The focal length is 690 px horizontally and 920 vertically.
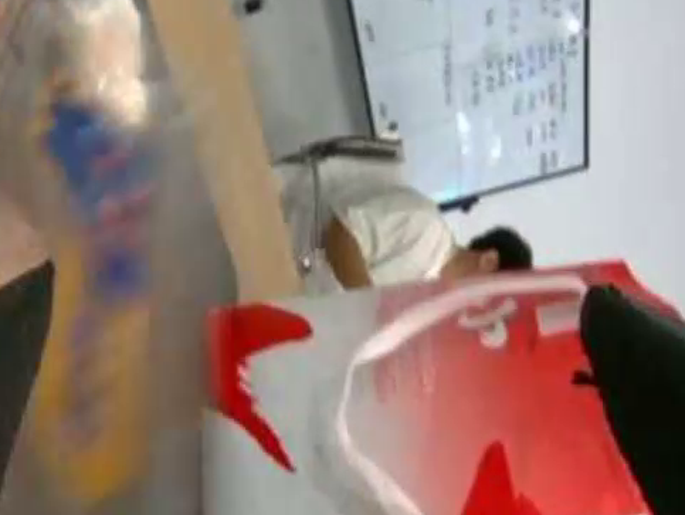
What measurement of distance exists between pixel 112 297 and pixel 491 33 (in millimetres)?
3067

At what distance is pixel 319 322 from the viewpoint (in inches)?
17.65

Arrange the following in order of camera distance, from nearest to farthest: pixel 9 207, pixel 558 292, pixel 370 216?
1. pixel 9 207
2. pixel 558 292
3. pixel 370 216

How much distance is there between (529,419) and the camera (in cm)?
34.5

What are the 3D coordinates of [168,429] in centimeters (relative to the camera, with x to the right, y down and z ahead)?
(-10.1, 7.4, 38.9)

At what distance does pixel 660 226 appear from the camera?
3.534 metres

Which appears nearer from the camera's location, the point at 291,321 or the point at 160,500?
the point at 160,500

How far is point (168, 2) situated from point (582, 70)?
118.99 inches

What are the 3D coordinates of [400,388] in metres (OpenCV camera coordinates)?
(0.031, 0.053, 0.381)

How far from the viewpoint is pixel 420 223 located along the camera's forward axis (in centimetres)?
238.4

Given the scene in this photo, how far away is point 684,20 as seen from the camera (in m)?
3.087

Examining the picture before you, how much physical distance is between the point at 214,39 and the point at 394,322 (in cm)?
38.3

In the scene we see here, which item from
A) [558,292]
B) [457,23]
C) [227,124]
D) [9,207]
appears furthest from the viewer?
[457,23]

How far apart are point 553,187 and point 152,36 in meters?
3.205

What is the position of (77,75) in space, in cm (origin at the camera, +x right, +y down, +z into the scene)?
(-12.5, -6.5, 31.7)

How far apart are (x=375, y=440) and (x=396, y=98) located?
329.1 centimetres

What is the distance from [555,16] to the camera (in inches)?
124.30

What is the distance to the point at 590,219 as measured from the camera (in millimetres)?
3530

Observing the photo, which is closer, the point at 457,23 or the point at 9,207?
the point at 9,207

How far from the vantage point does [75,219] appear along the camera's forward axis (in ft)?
1.034

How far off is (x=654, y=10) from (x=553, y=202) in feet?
2.492

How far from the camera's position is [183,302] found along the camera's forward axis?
0.452 meters

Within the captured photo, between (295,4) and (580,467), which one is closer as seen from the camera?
(580,467)
